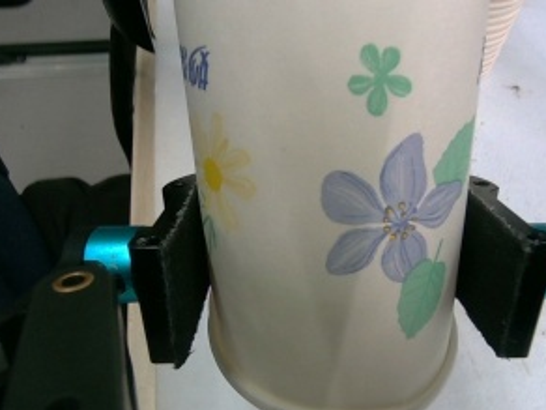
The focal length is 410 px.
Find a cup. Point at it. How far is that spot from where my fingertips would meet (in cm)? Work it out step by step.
Where the fingertips would meet: pixel (325, 247), depth ≈ 11.2 cm
Cup: pixel (333, 83), depth ≈ 6.5 cm
Forward = object depth - fingertip depth = 6.5 - 11.2 = -4.7 cm
Right of the fingertips ≈ -0.2 cm
Down from the fingertips ≈ -2.9 cm
Straight-line distance = √(forward² + right² + down²) = √((-4.7)² + (-0.2)² + (-2.9)²) = 5.5 cm
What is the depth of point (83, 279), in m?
0.072
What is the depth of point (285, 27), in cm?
6.2
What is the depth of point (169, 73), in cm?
29.8
